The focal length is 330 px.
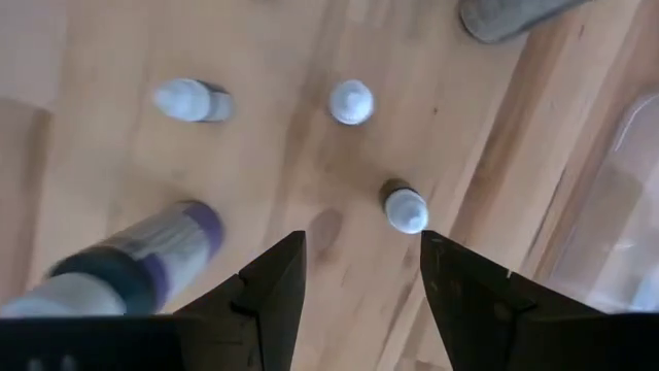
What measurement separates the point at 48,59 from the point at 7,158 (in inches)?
2.33

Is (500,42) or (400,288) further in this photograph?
(400,288)

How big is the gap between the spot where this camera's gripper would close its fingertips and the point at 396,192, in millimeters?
48

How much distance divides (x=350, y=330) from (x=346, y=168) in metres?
0.095

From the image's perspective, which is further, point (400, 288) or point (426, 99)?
point (400, 288)

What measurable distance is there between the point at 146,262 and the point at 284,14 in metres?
0.126

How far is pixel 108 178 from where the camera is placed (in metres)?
0.179

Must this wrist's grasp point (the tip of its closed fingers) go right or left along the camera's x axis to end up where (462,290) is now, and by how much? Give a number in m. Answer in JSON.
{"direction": "right", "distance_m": 0.019}

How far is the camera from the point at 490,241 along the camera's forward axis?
182 mm

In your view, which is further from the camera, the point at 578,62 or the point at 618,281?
the point at 618,281

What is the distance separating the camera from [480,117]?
0.556 ft

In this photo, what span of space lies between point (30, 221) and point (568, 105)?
296 millimetres

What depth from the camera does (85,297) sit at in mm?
98

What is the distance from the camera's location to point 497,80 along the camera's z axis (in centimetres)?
16.6

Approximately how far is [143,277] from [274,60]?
0.370ft

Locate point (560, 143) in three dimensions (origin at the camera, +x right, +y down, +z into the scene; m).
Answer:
(0.117, -0.022, 0.171)

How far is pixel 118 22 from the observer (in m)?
0.163

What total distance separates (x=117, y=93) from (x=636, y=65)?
26.1cm

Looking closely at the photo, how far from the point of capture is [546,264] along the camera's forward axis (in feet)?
0.604

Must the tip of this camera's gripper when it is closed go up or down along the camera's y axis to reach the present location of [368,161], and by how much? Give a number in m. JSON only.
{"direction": "up", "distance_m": 0.031}

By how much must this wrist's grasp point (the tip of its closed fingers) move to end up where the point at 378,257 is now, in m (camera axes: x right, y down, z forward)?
(0.013, 0.021, 0.075)

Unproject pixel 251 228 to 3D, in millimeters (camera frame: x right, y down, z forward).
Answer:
(-45, 23, 182)

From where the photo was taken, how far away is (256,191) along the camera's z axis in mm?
178

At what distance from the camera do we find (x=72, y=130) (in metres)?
0.173

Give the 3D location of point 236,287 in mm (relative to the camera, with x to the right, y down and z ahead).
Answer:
(-20, 21, 68)
